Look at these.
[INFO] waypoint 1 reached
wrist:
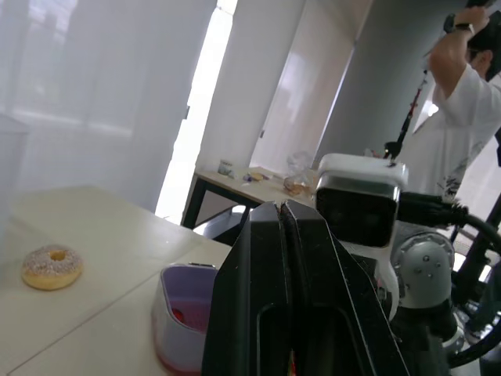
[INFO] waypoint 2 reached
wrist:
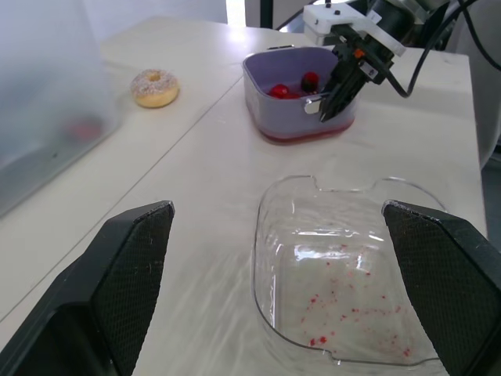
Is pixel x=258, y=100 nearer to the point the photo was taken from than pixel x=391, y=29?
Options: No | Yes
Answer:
No
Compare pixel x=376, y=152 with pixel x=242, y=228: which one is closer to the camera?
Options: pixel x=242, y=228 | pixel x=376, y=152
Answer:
pixel x=242, y=228
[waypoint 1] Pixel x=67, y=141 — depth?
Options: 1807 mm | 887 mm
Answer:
887 mm
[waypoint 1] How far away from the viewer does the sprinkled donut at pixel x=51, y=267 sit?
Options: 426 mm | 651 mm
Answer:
426 mm
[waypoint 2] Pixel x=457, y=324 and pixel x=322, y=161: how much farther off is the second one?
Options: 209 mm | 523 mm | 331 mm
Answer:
331 mm
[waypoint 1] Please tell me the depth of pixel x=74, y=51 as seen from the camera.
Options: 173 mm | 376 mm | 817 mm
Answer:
817 mm
